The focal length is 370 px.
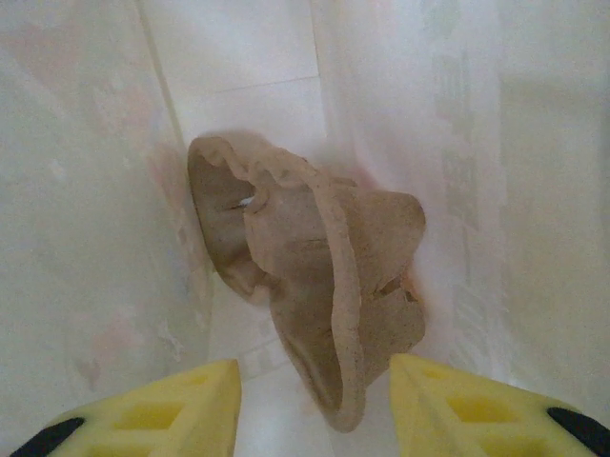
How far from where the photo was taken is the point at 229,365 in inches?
3.34

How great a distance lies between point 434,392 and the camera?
70 mm

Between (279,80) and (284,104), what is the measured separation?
0.82 inches

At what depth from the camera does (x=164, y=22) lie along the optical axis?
0.944ft

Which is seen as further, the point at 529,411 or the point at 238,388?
the point at 238,388

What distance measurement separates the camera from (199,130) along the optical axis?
30.0 centimetres

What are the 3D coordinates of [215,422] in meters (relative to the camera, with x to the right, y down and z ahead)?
(-0.018, 0.038, 0.073)

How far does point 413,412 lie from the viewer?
0.074 m

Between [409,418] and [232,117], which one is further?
[232,117]

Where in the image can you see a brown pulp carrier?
[314,276]

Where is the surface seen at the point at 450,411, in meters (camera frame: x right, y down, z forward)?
(0.025, 0.032, 0.064)

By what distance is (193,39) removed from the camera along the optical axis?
0.296m

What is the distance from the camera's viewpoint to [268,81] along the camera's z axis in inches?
12.58

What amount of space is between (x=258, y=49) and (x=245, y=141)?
0.265 feet

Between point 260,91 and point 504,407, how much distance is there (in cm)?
30.2

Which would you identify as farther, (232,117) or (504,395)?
(232,117)

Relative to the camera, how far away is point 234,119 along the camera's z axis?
31.0 cm

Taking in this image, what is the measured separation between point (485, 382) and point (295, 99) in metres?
0.298
